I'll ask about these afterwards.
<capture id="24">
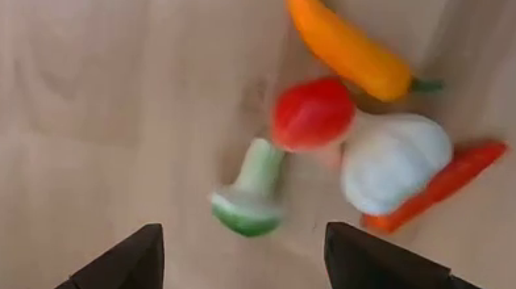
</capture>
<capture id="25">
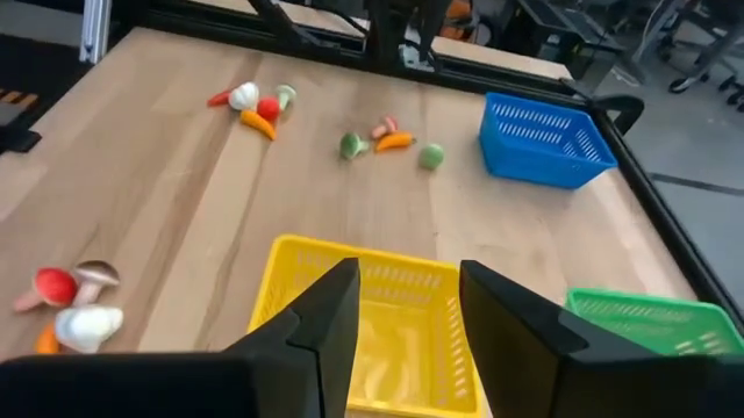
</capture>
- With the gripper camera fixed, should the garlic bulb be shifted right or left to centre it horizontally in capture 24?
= left
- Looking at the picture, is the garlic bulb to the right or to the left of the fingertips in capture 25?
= left
